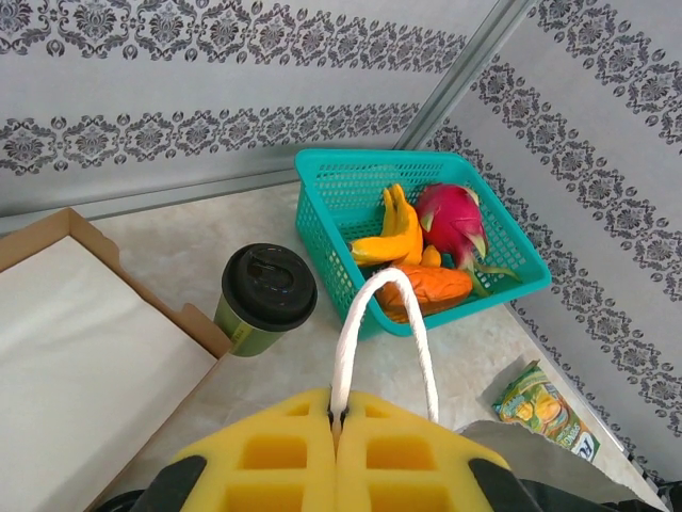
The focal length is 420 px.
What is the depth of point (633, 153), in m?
0.588
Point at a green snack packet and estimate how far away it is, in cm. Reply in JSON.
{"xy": [531, 402], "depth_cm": 55.8}
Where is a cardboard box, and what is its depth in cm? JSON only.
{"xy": [29, 240], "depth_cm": 37.7}
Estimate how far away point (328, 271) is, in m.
0.525
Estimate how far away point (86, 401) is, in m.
0.346
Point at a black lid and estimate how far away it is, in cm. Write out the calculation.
Pixel: (269, 283)
Edges: (235, 252), (303, 320)
Size in pixels = √((303 − 235)² + (320 − 252)²) = 96 px
Real size ≈ 8.6 cm
Distance = focal length × real size / size in pixels = 420 × 8.6 / 96 = 37.6 cm
